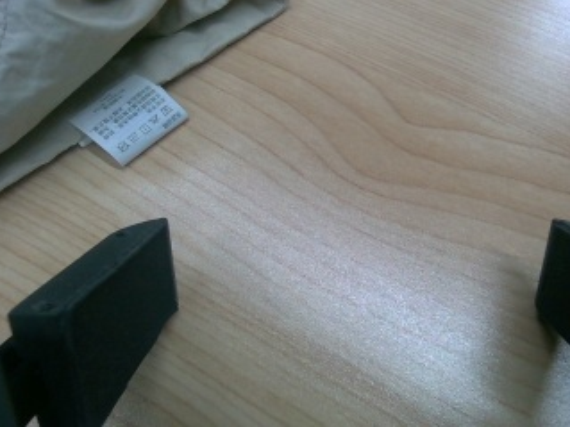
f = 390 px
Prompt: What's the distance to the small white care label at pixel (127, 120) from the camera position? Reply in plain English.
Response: From where the picture was taken, the small white care label at pixel (127, 120) is about 120 millimetres away.

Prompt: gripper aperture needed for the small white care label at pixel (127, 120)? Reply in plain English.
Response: To fit around the small white care label at pixel (127, 120), the fingers should spread 26 millimetres.

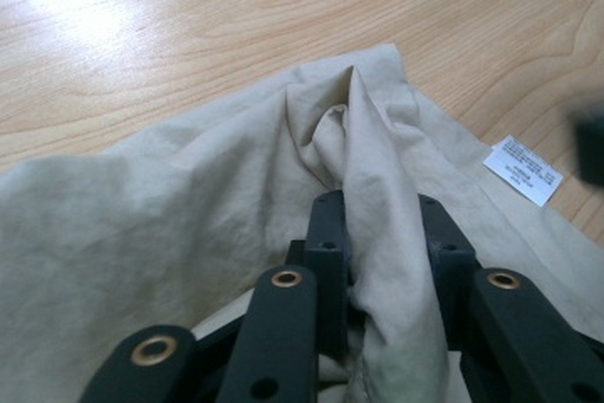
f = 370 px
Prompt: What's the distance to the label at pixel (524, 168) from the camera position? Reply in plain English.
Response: From where the picture was taken, the label at pixel (524, 168) is about 143 millimetres away.

